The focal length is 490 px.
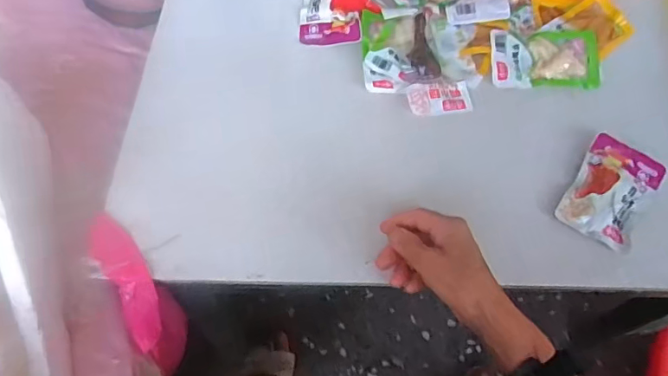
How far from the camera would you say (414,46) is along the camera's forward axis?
1.998 ft

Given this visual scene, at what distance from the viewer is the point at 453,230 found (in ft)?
1.382

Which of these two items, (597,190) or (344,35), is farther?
(344,35)

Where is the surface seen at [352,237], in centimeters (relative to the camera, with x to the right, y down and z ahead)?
(1.9, 5.0, 49.3)

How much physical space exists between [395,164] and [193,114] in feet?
0.803

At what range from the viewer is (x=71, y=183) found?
0.546 meters

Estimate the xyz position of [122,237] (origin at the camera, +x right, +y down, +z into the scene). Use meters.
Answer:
(-0.208, 0.049, 0.480)

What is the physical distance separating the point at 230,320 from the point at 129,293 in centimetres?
41.5

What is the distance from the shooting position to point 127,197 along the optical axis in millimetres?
506

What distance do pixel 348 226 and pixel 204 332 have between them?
18.64 inches

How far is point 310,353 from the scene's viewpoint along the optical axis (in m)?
0.877

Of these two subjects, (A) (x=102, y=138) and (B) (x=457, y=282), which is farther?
(A) (x=102, y=138)

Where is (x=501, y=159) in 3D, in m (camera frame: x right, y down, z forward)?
(0.189, -0.032, 0.546)

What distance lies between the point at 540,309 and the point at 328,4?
69.8 centimetres

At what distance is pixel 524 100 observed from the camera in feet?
1.931

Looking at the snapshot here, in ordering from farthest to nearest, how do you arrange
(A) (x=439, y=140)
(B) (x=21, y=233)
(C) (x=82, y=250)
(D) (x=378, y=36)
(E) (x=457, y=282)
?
(D) (x=378, y=36), (A) (x=439, y=140), (C) (x=82, y=250), (B) (x=21, y=233), (E) (x=457, y=282)

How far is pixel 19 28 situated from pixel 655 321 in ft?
3.387

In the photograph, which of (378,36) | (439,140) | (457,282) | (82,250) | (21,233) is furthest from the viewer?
(378,36)

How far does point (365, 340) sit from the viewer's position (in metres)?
0.900

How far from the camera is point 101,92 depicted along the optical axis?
24.54 inches

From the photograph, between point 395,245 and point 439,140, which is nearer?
point 395,245

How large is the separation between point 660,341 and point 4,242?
2.839 ft

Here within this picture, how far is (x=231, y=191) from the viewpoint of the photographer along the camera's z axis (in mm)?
524
